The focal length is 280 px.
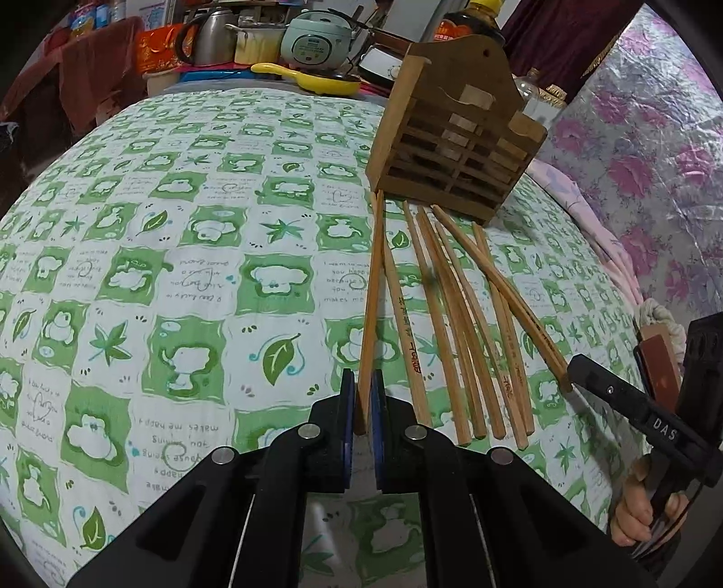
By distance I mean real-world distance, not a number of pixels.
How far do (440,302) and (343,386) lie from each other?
0.11m

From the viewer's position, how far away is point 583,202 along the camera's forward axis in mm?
449

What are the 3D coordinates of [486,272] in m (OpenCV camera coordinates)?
(0.108, -0.031, 0.225)

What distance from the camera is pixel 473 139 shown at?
20.0 cm

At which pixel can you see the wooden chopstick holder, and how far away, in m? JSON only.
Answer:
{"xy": [452, 144], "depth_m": 0.204}

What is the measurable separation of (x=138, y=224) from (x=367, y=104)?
51.4 cm

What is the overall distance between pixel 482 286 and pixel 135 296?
0.25m

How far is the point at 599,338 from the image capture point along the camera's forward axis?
244mm

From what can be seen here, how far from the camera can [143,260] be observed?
0.426 ft

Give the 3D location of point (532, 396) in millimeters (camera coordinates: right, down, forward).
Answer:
(121, 63, 165)

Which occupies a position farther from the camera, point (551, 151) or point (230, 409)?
point (551, 151)

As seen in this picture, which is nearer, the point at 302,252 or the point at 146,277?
the point at 146,277

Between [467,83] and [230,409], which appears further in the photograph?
[467,83]

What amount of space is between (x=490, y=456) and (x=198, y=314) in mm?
142

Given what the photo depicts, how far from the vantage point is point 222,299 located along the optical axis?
0.447 feet

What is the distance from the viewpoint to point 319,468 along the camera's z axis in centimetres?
6.7

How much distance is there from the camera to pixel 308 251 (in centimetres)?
17.5

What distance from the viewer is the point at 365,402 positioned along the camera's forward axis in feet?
0.42
